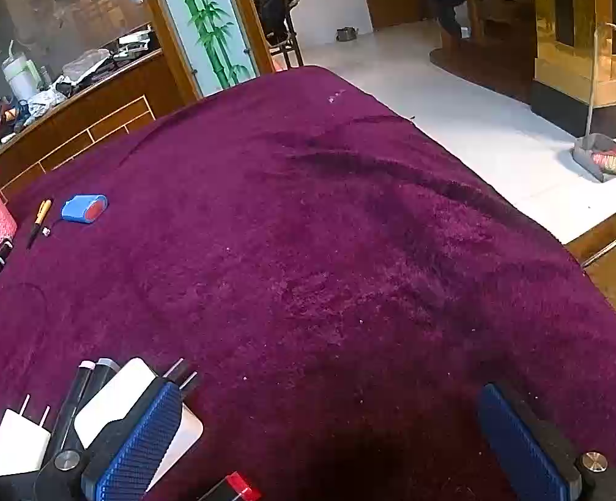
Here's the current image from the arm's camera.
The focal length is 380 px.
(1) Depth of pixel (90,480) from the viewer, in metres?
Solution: 0.06
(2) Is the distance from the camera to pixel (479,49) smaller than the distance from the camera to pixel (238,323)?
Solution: no
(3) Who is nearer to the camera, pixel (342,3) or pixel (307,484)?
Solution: pixel (307,484)
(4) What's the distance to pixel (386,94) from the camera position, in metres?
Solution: 2.36
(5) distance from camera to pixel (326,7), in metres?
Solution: 3.73
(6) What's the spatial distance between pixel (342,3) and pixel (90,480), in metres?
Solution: 4.77
